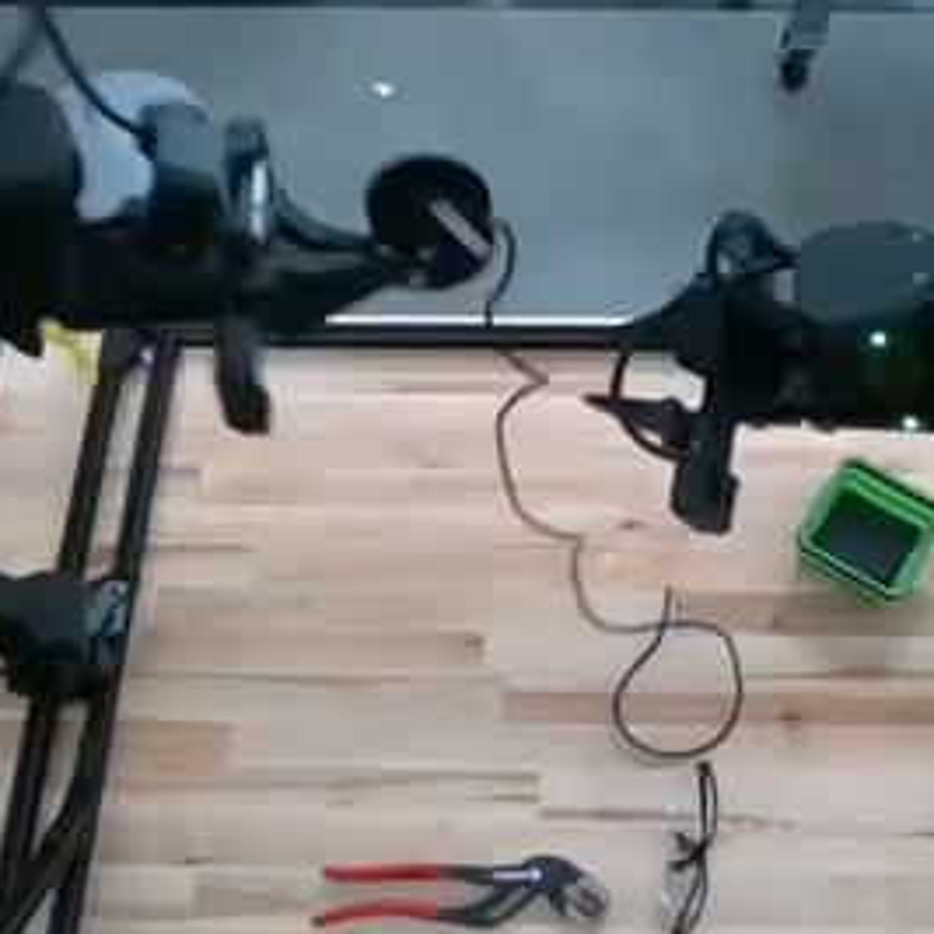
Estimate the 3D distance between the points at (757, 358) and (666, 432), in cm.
6.9
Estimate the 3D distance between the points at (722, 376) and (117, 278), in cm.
30.2
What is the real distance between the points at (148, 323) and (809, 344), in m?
0.345
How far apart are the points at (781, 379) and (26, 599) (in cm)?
63.8
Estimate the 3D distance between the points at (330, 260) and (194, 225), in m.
0.075
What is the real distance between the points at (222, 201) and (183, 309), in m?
0.072
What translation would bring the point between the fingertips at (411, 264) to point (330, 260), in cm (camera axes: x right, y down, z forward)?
-3.9, 0.3, -2.0
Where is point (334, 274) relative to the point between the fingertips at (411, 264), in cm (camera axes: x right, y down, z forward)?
-3.7, 1.0, -2.2
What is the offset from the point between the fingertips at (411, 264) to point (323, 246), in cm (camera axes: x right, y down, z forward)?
-4.4, -0.7, -1.1
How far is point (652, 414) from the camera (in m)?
0.641
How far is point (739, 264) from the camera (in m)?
0.625
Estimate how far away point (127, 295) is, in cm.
55.4
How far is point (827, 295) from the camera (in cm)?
51.7
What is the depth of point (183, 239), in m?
0.530
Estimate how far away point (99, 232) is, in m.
0.553
